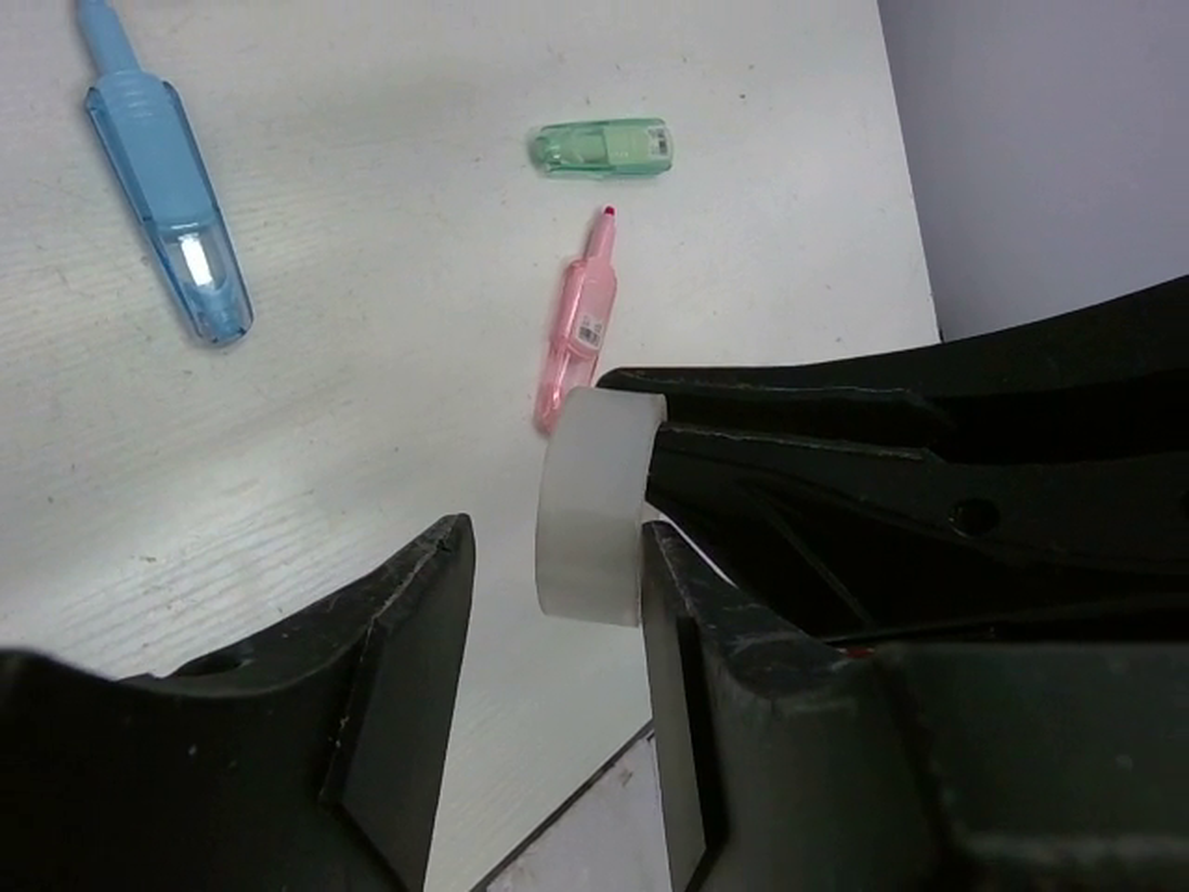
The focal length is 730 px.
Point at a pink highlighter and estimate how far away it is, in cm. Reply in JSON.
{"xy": [587, 292], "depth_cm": 35.1}
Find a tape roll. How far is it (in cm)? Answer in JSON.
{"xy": [601, 445], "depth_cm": 14.9}
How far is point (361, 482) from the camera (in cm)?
29.1
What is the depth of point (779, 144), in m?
0.462
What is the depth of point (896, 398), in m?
0.150
